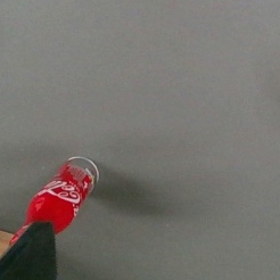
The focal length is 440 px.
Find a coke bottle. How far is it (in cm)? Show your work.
Pixel: (58, 200)
Edge pixels: (39, 192), (72, 220)
Apparent size = √((72 - 39)² + (220 - 192)²) = 43 px
Actual size ≈ 5.1 cm
Distance = focal length × actual size / apparent size = 440 × 5.1 / 43 = 52.2 cm
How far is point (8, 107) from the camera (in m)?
0.592
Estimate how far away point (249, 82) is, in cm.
58.5
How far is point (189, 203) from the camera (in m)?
0.617
